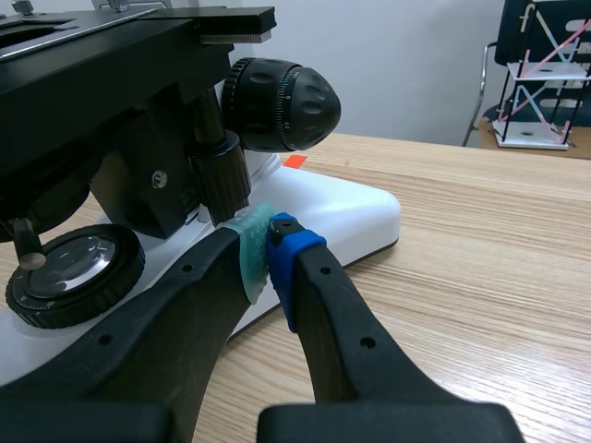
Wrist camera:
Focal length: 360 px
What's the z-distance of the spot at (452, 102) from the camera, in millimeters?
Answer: about 1177 millimeters
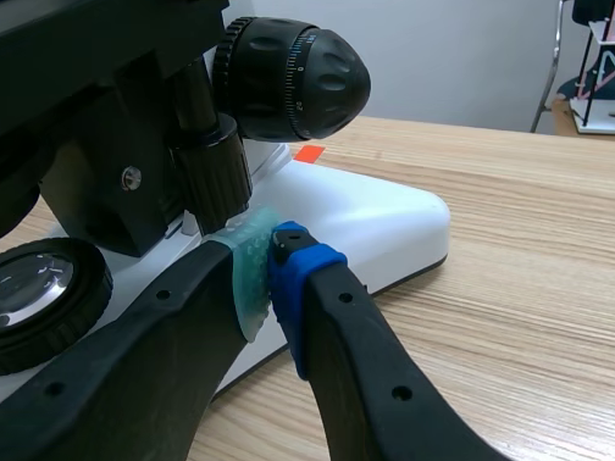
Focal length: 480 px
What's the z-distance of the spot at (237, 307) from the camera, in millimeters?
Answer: about 114 millimeters
